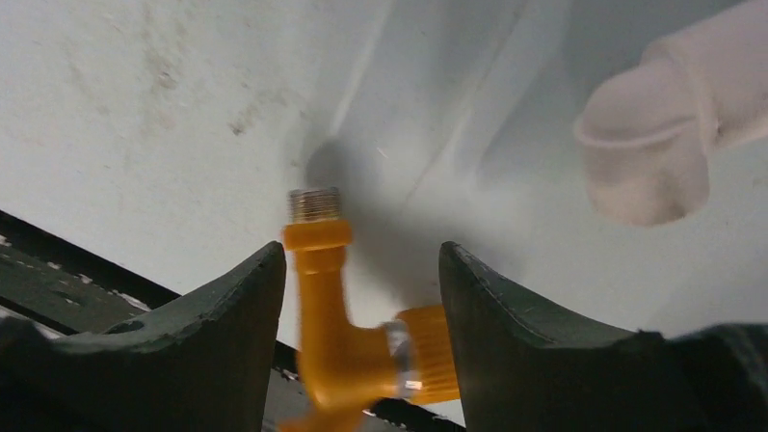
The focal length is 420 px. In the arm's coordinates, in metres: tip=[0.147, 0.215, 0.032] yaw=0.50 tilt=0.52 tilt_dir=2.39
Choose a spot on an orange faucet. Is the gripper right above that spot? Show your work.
Orange faucet: at (366, 364)
Going straight down, the gripper lands at: (373, 217)
Offset right in the image ≈ 0.004 m
Offset up in the image ≈ -0.036 m
Image right, in the arm's axes = (cos(yaw), sin(yaw)) = (cos(0.50), sin(0.50)) = (0.878, 0.479)
Image up, in the arm's axes = (-sin(yaw), cos(yaw)) = (-0.479, 0.878)
Move = offset right × image right + offset up × image up = 0.004 × (0.878, 0.479) + (-0.036) × (-0.479, 0.878) = (0.021, -0.030) m
Target = tip + move = (0.147, 0.215) + (0.021, -0.030) = (0.168, 0.185) m
Distance to move = √(0.021² + (-0.030)²) = 0.037 m
Lined up (within 0.02 m)? 0.037 ≥ 0.02, so no
